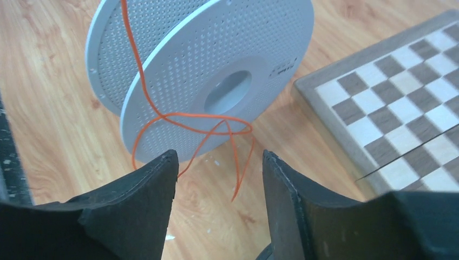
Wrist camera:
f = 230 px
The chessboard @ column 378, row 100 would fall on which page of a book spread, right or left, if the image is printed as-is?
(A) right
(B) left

(A) right

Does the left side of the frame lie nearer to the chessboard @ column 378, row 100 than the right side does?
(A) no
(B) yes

(A) no

